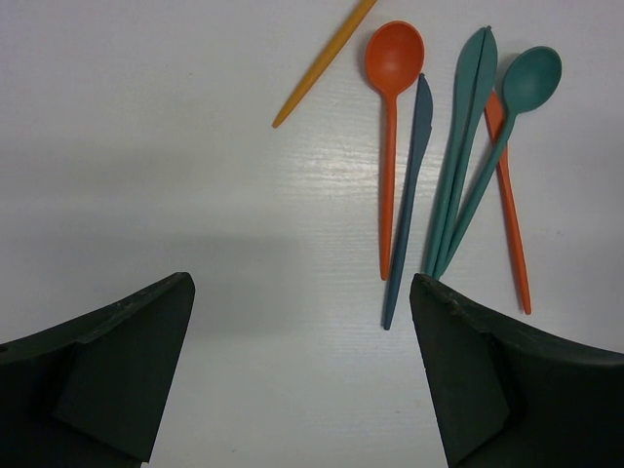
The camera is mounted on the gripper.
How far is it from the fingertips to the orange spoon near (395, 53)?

Around 18.4cm.

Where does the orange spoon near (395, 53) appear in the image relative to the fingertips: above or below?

Above.

